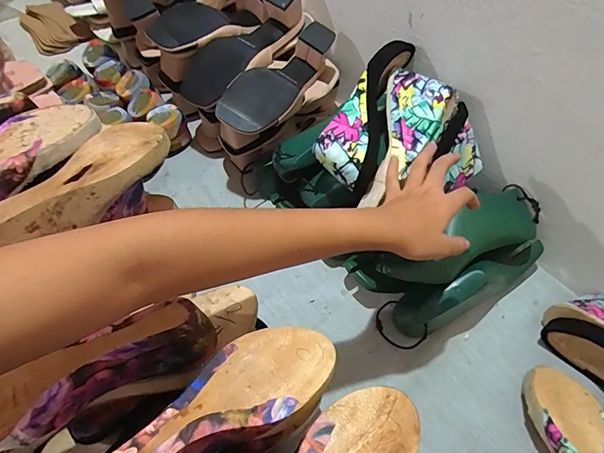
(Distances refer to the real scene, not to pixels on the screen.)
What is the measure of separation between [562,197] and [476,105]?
163 millimetres

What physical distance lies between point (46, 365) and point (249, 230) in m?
0.191

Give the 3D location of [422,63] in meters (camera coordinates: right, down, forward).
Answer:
(0.172, -0.233, 0.576)

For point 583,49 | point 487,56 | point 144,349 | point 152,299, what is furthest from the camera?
point 487,56

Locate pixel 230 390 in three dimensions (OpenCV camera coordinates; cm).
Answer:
(-5.7, 13.0, 32.0)

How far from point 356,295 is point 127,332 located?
0.340 m

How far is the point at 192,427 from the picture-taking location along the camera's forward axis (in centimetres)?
30.5

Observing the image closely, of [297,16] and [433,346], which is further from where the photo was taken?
[297,16]

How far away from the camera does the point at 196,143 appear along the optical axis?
0.736m

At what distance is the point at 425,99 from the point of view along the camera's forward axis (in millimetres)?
514

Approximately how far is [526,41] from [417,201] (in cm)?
22.8

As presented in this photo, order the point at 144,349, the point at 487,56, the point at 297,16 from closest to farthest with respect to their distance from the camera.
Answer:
the point at 144,349 < the point at 487,56 < the point at 297,16

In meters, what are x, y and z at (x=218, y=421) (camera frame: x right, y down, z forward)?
(-0.064, 0.149, 0.308)

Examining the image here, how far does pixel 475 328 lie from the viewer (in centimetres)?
56.4

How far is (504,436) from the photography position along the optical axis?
1.633 ft

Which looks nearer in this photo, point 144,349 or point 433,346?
point 144,349

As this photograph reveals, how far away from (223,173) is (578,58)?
52.6 cm

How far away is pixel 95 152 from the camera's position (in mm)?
447

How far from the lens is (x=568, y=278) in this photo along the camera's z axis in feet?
1.944

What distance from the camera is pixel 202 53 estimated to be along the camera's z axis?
0.645 metres

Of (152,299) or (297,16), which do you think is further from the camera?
(297,16)

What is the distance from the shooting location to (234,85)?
22.67 inches

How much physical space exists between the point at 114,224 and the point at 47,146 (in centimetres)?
21.9
